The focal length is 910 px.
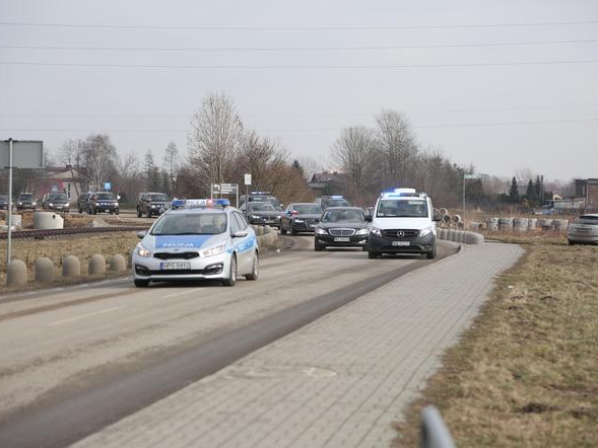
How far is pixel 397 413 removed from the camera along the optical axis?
662cm

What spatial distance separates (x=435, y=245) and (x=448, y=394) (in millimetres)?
21211

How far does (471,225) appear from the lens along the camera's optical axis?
2217 inches

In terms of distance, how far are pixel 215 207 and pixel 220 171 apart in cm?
3783

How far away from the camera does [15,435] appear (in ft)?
20.2

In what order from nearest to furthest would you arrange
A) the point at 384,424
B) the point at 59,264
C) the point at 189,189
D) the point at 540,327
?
the point at 384,424 → the point at 540,327 → the point at 59,264 → the point at 189,189

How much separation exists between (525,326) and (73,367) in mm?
6067

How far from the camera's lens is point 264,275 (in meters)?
21.4

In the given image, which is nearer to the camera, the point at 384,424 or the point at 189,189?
the point at 384,424

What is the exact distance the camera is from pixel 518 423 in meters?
6.38

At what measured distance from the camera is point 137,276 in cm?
1751

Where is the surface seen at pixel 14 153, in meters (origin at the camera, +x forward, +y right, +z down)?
(20.33, -6.30, -1.56)

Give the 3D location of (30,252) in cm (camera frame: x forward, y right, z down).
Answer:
(2917, -853, 92)

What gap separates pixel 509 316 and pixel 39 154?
38.9 ft

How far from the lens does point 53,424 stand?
6.48 meters

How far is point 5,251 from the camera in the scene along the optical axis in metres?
28.9

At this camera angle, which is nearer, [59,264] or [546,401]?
[546,401]

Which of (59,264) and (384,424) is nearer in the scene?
(384,424)

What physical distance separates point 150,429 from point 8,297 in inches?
445

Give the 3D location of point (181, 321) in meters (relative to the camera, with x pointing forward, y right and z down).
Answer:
(12.29, -1.58, 1.32)

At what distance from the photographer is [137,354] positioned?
31.5ft

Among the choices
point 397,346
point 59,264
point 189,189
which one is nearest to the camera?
point 397,346

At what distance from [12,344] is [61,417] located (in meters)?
3.86
